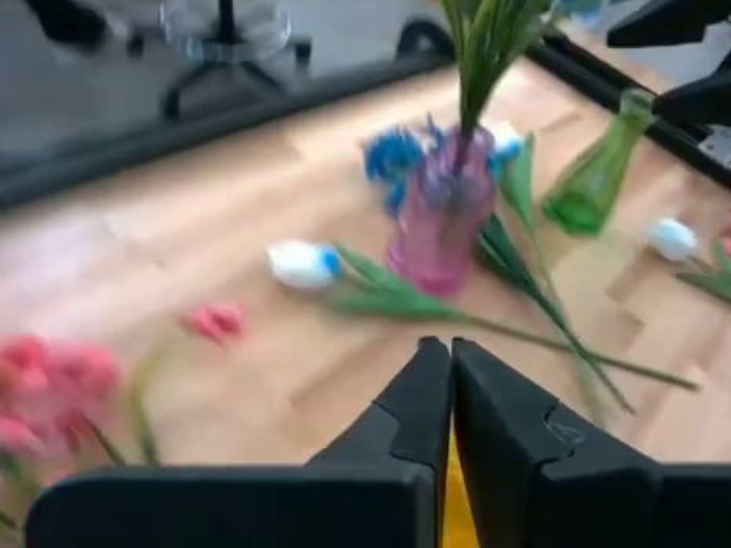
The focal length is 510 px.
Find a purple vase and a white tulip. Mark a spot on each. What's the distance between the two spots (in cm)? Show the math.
Purple vase: at (449, 205), depth ≈ 33.1 cm
White tulip: at (670, 234), depth ≈ 46.5 cm
Gap across the image ≈ 21.7 cm
Depth gap = 46.5 − 33.1 = 13.4 cm
Straight-line distance = √(gap across the image² + depth gap²) = √(21.7² + 13.4²) = 25.5 cm
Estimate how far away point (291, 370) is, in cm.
32.8
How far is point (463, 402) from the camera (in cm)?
8.9
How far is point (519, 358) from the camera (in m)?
0.373
